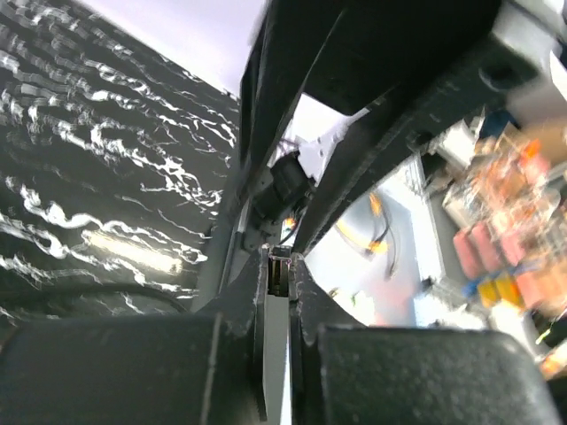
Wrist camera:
1. How far from the camera would you say the spot at pixel (484, 259) is (millimetres)? Roughly is fine. Spell it out.
three thousand one hundred seventy-two millimetres
2. How far from the camera would you say the spot at pixel (46, 314) is (millimetres)? Roughly is fine. Spell it out.
three hundred seventy millimetres
3. How far from the camera would you say the spot at pixel (90, 17) is (millimetres)? Roughly is fine. Spell it out.
six hundred millimetres
4. How far from the camera would you say the spot at pixel (532, 289) is (millimetres)? Roughly is fine. Spell it out.
two thousand seven hundred sixty millimetres
